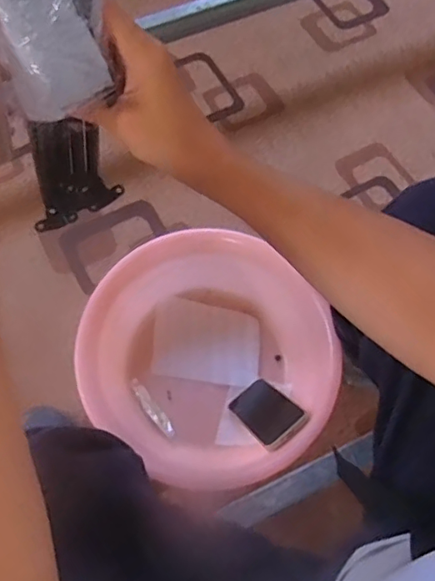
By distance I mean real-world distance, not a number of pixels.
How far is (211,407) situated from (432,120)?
738 mm

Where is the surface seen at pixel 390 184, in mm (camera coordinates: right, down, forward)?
(328, -202, 1030)

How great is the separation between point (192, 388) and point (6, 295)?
35.0 centimetres

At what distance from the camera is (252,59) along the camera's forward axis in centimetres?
118.9

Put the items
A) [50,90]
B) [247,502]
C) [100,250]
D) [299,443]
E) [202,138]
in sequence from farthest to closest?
[100,250] → [299,443] → [247,502] → [202,138] → [50,90]

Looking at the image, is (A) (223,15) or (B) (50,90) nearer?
(B) (50,90)

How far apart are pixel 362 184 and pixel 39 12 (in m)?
0.872

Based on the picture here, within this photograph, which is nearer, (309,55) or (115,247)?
(115,247)

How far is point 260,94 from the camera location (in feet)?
3.586

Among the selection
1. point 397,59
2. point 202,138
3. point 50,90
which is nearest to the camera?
point 50,90

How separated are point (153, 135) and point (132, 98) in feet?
0.080

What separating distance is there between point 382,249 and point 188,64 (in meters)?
0.922

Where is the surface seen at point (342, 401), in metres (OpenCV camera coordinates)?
(0.198, 0.175, 0.874)

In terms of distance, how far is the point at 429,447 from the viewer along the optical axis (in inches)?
19.00

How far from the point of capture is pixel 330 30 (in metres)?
1.175

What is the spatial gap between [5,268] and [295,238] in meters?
0.701

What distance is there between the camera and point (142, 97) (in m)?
0.305

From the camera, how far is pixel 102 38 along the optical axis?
28.2cm

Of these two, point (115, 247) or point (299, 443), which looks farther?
point (115, 247)

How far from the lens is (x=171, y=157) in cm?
32.1

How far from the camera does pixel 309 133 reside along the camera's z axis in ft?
3.536

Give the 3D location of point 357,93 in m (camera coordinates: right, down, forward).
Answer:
(0.291, -0.409, 1.114)

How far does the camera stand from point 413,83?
1.134 m
